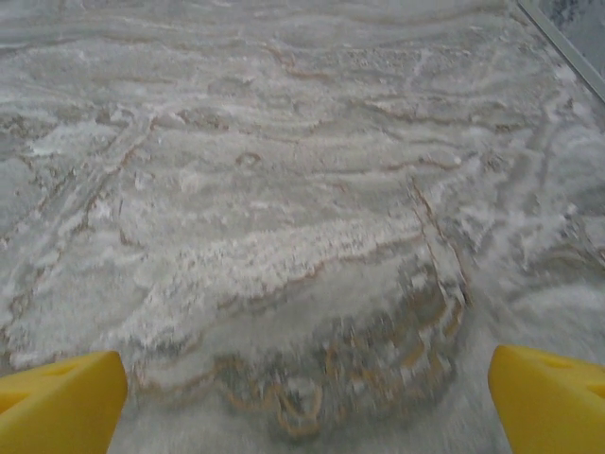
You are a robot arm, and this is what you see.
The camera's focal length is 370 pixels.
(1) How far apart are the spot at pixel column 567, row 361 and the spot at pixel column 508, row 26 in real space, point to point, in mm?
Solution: Approximately 312 millimetres.
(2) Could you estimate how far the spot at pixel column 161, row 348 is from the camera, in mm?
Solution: The camera is 159 millimetres from the spot at pixel column 161, row 348.
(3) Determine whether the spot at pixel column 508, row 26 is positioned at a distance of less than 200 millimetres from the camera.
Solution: no
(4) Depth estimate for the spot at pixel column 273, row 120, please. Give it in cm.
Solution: Estimated at 24.1 centimetres.
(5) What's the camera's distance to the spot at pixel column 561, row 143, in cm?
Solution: Close to 22.1 centimetres.
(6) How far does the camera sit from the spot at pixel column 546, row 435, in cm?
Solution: The camera is 7.4 centimetres from the spot at pixel column 546, row 435.
